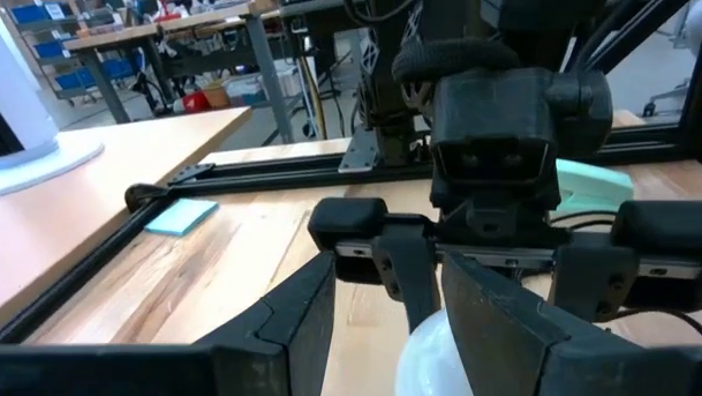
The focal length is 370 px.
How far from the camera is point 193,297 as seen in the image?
0.39 metres

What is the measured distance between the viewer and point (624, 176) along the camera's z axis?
1.224 feet

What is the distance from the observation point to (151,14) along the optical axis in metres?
2.19

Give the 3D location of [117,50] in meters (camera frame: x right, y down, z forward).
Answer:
(-1.599, -1.009, 2.565)

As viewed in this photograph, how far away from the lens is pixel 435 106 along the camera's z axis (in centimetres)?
15.9

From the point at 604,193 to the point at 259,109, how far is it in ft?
7.81

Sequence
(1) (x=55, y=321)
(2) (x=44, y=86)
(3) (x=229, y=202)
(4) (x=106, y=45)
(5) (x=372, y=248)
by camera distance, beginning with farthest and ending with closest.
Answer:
1. (2) (x=44, y=86)
2. (4) (x=106, y=45)
3. (3) (x=229, y=202)
4. (1) (x=55, y=321)
5. (5) (x=372, y=248)

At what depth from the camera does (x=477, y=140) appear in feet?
0.47

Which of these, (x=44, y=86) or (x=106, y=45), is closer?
(x=106, y=45)

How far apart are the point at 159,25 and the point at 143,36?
0.611 ft

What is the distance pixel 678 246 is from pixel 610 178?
0.27m

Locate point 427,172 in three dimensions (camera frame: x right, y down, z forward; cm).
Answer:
(10.3, -3.4, 50.6)

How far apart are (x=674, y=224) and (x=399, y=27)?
341 millimetres

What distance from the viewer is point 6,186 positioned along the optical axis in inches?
29.79

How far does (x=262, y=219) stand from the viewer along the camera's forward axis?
49.7 cm

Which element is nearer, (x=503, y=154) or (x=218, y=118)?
(x=503, y=154)

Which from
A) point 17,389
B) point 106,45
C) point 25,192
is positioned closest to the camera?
point 17,389

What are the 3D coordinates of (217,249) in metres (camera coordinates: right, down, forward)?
(-0.163, 0.063, 0.456)

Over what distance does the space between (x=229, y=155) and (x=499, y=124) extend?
2.132 ft

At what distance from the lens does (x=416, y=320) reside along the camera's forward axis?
0.558 feet

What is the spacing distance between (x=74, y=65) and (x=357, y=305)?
4793 millimetres

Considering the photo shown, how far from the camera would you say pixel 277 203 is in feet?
1.73

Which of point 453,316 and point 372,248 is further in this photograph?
point 372,248
